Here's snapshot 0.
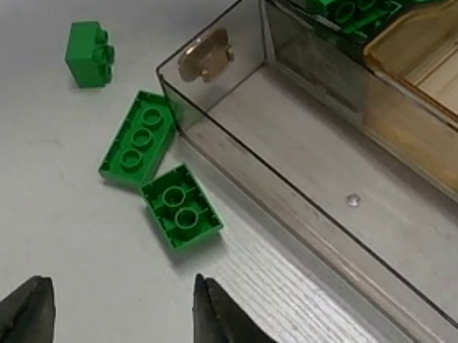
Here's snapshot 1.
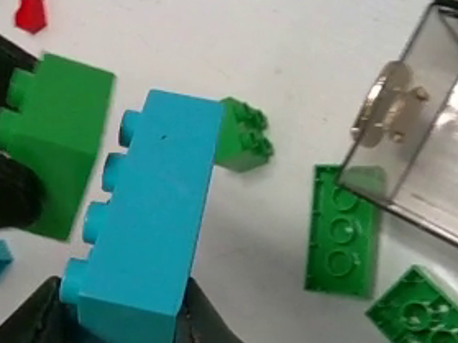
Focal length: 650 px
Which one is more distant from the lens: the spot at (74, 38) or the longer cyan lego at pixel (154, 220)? the spot at (74, 38)
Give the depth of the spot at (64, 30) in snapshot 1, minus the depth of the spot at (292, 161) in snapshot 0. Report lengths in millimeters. 63 mm
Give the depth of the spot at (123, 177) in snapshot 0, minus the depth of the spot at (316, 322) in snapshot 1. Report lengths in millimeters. 61 mm
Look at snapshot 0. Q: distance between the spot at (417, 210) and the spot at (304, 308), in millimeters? around 85 mm
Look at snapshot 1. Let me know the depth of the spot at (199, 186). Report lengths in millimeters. around 138 mm
